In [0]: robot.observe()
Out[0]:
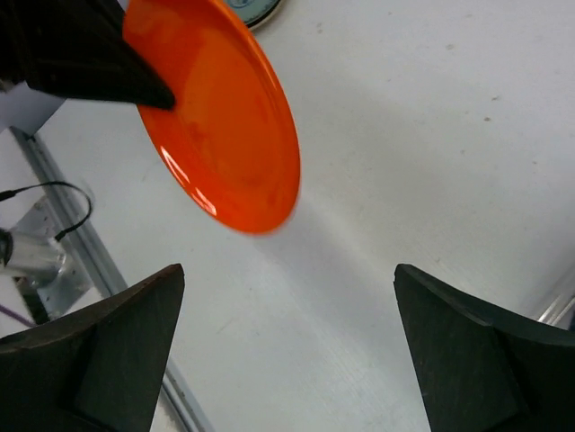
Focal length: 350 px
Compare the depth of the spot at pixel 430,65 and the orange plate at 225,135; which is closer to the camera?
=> The orange plate at 225,135
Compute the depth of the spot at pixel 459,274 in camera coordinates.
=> 0.376 meters
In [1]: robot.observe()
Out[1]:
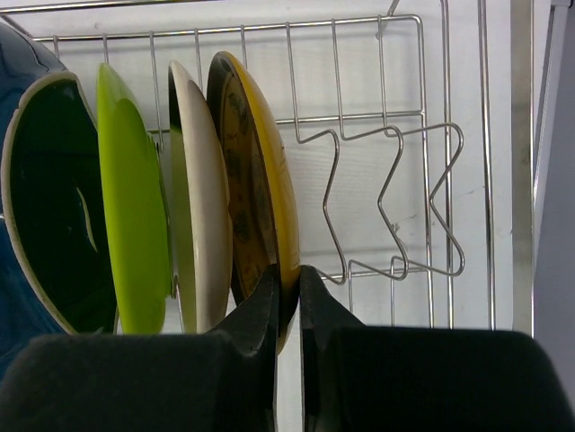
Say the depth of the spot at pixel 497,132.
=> 0.267 meters
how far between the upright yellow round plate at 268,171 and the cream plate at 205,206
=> 0.026 meters
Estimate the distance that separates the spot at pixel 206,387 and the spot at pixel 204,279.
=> 0.094 meters
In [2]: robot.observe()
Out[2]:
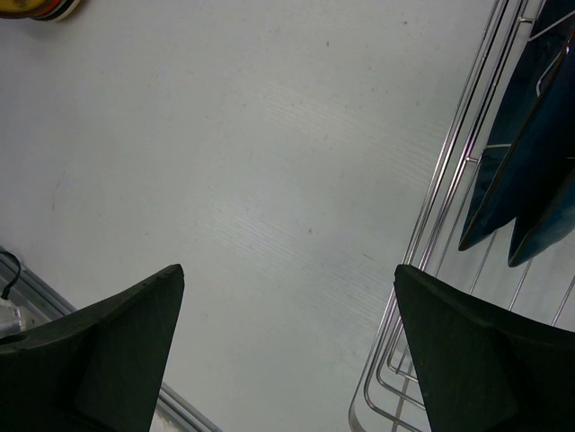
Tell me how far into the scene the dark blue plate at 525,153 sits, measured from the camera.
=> 0.179 meters
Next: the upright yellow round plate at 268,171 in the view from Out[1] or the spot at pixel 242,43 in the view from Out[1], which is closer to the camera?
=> The upright yellow round plate at 268,171 in the view from Out[1]
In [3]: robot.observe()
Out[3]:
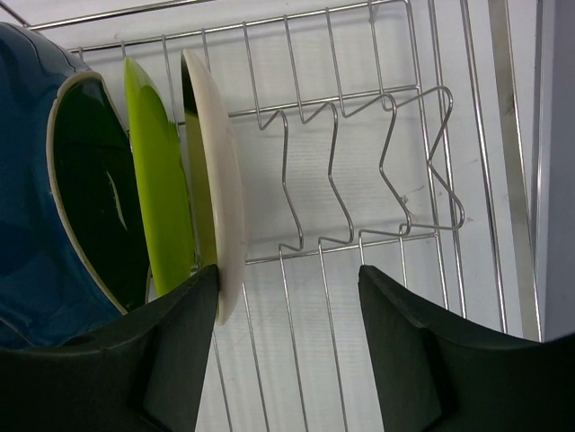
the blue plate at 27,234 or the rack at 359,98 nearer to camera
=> The blue plate
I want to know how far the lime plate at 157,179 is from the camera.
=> 0.157 meters
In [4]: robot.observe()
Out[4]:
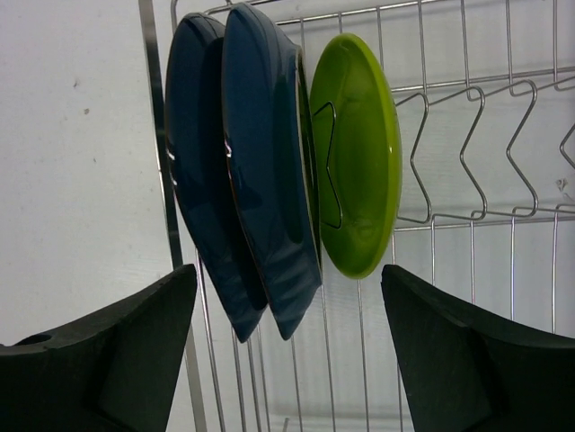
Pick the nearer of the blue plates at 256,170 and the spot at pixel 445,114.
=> The blue plates at 256,170
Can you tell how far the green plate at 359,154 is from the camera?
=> 0.211 meters
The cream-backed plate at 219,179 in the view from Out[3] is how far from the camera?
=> 0.142 meters
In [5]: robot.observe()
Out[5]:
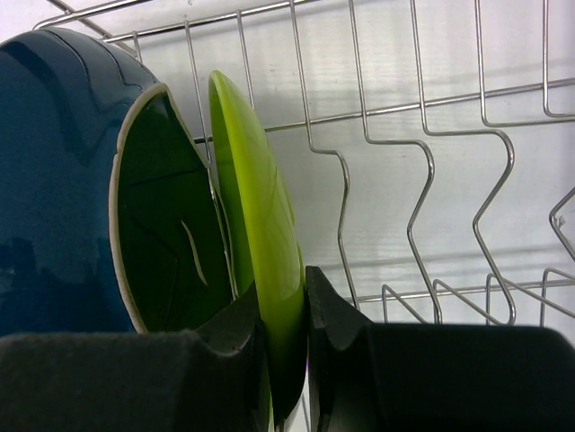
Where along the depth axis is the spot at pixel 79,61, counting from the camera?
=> 0.121 meters
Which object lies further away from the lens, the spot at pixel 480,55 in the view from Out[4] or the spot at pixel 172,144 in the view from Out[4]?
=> The spot at pixel 480,55 in the view from Out[4]
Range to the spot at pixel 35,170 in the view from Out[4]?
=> 0.356 meters
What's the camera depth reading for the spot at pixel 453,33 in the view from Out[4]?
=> 0.280 meters
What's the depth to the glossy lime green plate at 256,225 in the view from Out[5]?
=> 0.096 meters
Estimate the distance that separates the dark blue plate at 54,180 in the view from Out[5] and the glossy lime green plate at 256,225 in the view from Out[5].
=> 0.063 meters
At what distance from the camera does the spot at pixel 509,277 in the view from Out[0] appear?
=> 0.361 meters
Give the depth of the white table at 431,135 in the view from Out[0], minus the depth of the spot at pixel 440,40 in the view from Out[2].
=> 0.112 meters
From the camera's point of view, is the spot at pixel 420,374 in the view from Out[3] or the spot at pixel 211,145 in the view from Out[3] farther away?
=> The spot at pixel 211,145 in the view from Out[3]
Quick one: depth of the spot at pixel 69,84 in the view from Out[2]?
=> 0.489 meters
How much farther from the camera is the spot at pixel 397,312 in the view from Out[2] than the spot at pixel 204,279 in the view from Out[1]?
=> 0.209 meters
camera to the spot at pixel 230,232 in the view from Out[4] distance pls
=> 0.192 meters
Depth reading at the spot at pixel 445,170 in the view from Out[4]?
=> 0.294 meters
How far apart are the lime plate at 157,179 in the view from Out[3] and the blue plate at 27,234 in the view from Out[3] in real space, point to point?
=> 0.062 meters
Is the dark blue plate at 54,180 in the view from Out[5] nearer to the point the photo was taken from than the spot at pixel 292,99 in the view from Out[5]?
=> Yep
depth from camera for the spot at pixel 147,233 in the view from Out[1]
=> 0.143 meters
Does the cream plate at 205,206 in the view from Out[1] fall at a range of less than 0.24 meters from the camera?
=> Yep
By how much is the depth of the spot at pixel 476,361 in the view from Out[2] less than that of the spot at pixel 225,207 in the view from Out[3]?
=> 0.061 meters
